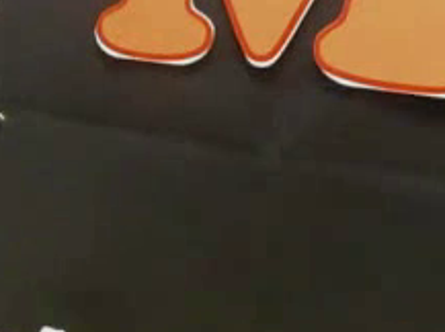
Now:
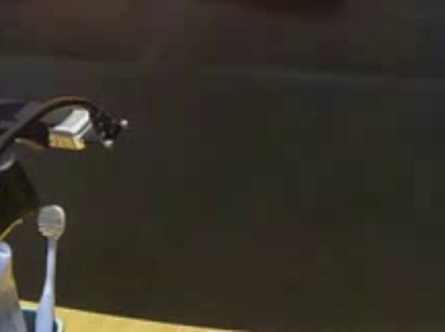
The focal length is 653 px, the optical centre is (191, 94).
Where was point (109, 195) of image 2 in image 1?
[207, 288]
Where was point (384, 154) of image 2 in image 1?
out of view
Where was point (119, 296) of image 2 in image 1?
out of view
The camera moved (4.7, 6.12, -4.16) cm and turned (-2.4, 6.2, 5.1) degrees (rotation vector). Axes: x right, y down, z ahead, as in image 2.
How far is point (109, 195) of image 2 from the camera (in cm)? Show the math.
Same point in image 1: (207, 288)
Lens distortion: too large to triangulate
Estimated depth ≈ 60.4 cm
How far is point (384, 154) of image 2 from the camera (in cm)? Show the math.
Same point in image 1: out of view, so can't triangulate
Estimated depth ≈ 52.9 cm
